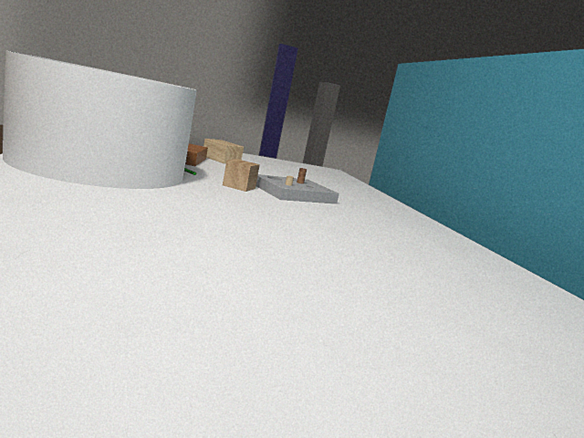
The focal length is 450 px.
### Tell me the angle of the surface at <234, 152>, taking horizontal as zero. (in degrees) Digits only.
90

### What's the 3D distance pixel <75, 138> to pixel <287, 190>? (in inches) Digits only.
10.6

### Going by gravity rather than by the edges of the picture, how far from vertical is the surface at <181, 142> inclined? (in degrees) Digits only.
1

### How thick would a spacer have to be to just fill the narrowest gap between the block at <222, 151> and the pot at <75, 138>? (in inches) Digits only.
6.5

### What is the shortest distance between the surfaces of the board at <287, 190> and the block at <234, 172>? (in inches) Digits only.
0.4

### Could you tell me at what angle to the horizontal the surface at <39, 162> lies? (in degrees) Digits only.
89

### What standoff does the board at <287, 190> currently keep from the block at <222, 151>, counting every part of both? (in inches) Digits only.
6.3

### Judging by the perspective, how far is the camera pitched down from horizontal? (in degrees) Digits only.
14

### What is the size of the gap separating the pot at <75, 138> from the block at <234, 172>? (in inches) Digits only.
2.1

